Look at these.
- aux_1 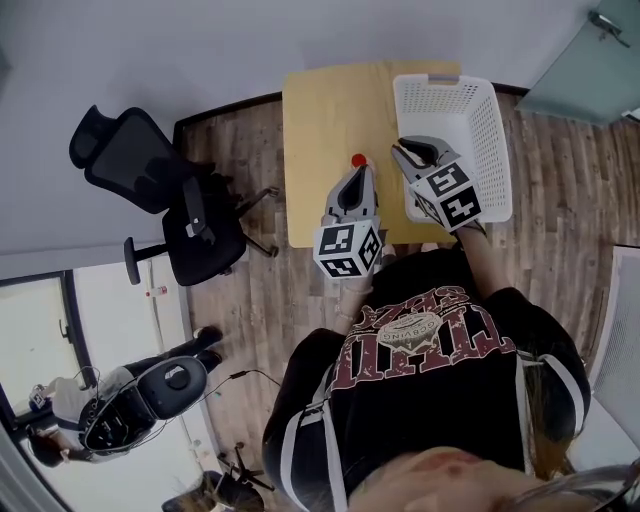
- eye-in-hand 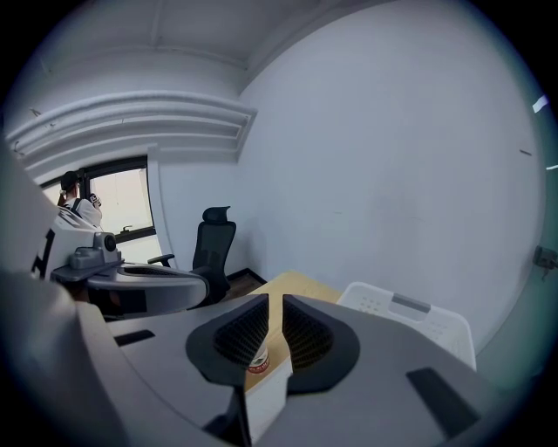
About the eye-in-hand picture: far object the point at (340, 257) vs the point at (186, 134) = point at (186, 134)
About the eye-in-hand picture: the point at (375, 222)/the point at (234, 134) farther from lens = point at (234, 134)
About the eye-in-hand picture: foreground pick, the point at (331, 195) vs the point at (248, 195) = point at (331, 195)
